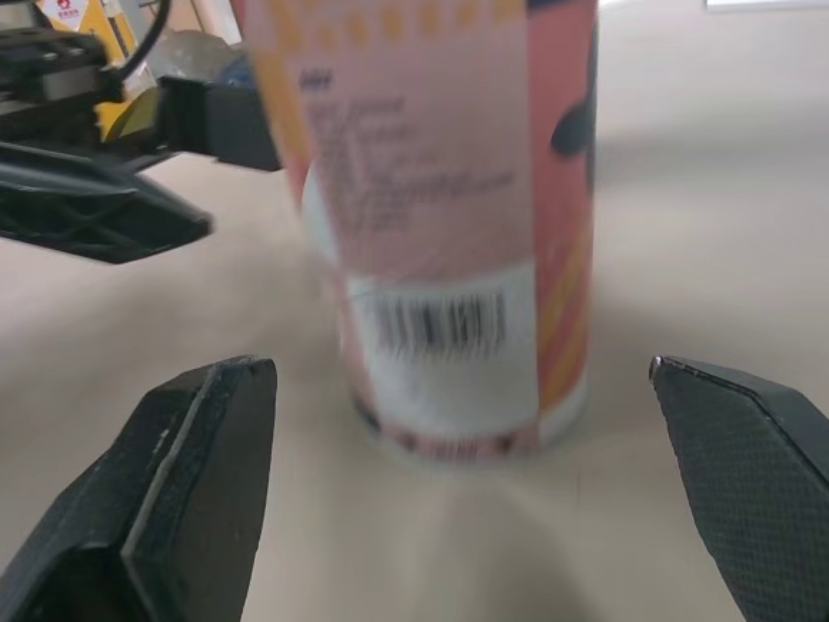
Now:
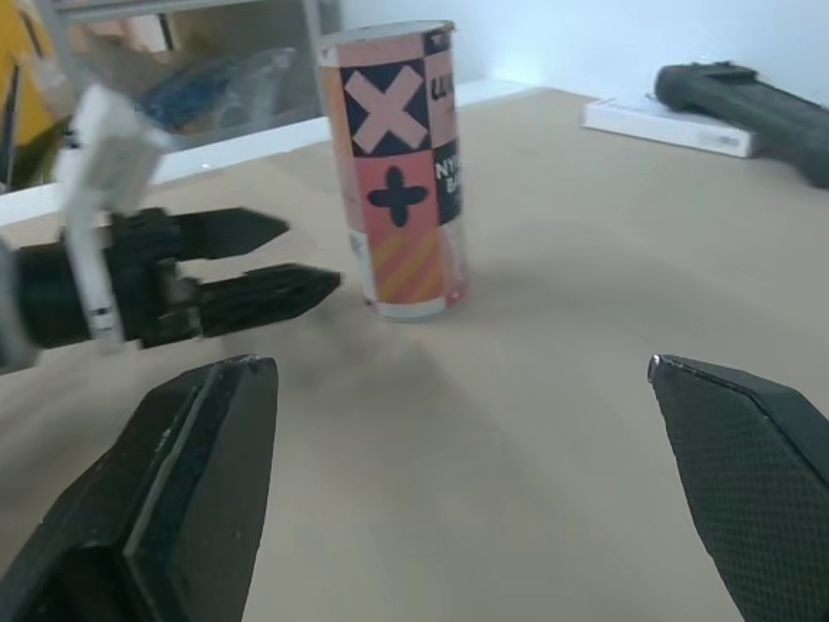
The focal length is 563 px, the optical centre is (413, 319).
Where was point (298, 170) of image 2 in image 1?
hidden
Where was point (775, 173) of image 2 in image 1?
out of view
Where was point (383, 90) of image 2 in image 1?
out of view
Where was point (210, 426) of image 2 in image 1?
on the gripper
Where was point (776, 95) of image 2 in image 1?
out of view
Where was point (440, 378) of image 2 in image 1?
hidden
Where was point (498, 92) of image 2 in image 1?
hidden
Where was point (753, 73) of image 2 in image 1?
out of view
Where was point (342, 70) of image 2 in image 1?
out of view
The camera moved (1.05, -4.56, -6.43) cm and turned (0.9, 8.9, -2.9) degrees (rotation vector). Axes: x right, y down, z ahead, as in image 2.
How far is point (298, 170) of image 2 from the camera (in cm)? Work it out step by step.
Match in image 1: hidden, so can't triangulate
Depth by eye: about 57.9 cm
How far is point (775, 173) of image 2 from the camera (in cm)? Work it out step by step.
Match in image 1: out of view, so can't triangulate
Depth by eye: about 45.7 cm
